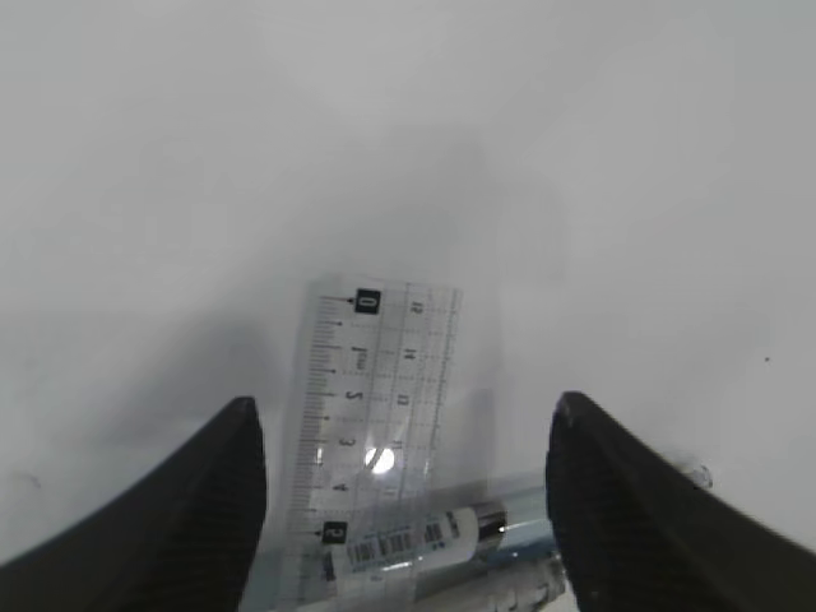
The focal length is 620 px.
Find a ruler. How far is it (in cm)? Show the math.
Position in the image: (378, 341)
Endpoints: (298, 438), (431, 459)
Size in the image = sqrt((431 - 298)^2 + (459 - 438)^2) = 135 px
True size ≈ 3.1 cm
Distance from the camera = focal length * true size / size in the image = 620 * 3.1 / 135 = 14.2 cm
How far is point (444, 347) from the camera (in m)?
0.145
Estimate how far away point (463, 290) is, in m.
0.146
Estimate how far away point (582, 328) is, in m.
0.153
